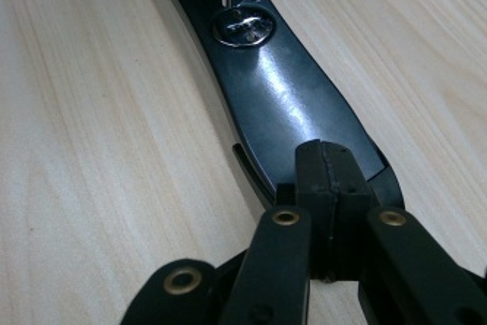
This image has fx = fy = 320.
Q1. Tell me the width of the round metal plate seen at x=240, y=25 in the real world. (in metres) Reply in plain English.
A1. Edge to edge, the round metal plate seen at x=240, y=25 spans 0.026 metres.

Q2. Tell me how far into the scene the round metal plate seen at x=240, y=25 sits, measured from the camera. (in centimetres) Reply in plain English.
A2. The round metal plate seen at x=240, y=25 is at a depth of 13.6 centimetres.

